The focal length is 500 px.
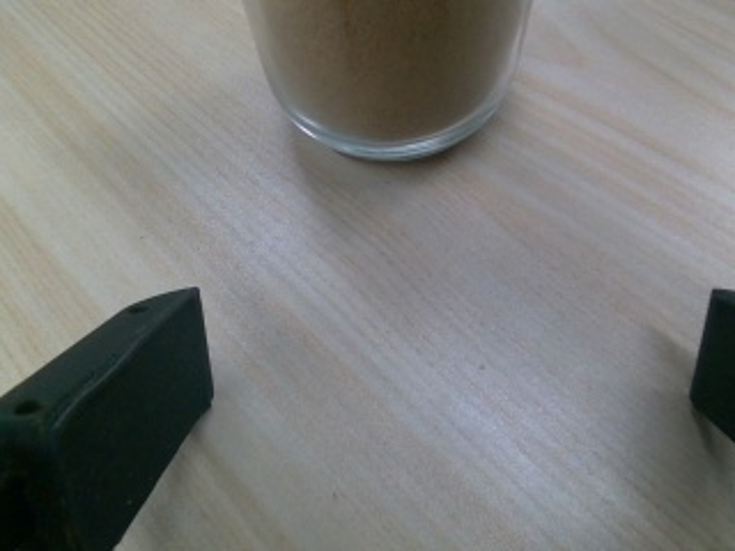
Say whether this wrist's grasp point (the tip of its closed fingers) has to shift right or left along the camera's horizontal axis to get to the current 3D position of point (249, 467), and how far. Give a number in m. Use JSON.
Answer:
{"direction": "left", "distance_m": 0.047}

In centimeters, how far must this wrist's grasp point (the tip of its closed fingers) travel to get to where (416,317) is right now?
3.0

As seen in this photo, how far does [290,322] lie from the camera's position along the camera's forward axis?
0.143 m

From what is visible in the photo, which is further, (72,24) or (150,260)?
(72,24)

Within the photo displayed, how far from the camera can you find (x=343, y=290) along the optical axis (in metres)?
0.146

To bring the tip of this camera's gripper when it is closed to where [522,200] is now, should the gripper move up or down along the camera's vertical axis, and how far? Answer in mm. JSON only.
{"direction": "up", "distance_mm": 30}

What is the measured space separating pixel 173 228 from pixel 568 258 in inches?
4.79

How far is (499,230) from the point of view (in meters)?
0.151

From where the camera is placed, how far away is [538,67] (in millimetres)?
182

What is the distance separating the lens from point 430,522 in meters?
0.116

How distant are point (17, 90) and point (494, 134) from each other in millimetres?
177

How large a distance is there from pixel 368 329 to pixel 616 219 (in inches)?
3.30

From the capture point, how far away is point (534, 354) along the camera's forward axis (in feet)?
0.435

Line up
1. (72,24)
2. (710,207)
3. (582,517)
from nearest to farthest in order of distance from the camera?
(582,517) → (710,207) → (72,24)

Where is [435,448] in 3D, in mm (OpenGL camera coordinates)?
(17, -43, -124)

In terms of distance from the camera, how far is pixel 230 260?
0.505 feet

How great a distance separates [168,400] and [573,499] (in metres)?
0.093

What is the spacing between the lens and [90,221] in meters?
0.165

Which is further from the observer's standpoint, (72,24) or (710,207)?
(72,24)

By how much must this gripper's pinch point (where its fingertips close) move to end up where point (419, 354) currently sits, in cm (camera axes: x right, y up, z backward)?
(-0.3, -1.5, -2.4)

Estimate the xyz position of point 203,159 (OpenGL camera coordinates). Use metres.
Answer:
(-0.055, 0.039, -0.173)

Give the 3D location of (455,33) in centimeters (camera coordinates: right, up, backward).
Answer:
(2.3, 6.2, -12.6)

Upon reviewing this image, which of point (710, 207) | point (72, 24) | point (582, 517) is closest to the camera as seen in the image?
point (582, 517)

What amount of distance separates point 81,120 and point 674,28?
8.92 inches

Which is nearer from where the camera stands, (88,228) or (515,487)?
(515,487)

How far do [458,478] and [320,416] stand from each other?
38mm

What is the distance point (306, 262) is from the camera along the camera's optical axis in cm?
15.1
